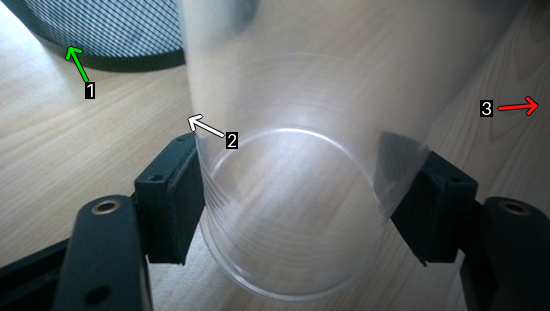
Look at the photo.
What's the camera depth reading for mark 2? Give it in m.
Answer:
Maybe 0.181 m.
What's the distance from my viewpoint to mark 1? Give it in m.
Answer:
Roughly 0.188 m from the viewpoint.
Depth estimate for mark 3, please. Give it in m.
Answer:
The depth is 0.202 m.
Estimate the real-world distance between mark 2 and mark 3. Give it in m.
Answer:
They're about 0.243 m apart.
